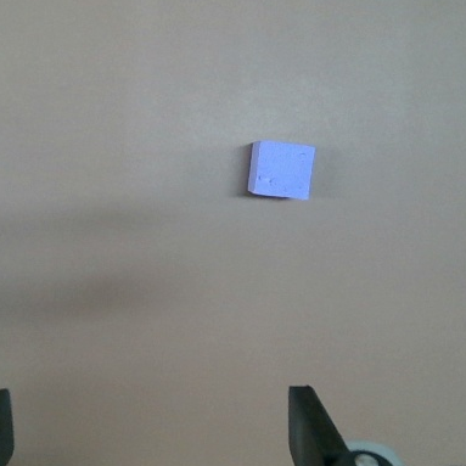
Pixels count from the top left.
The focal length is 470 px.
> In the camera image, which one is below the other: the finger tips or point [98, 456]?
point [98, 456]
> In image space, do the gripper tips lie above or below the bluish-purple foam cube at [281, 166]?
below
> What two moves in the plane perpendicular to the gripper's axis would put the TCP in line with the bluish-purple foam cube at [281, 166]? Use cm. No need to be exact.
right by 12 / up by 8
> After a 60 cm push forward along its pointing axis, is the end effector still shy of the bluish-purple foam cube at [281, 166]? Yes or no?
no
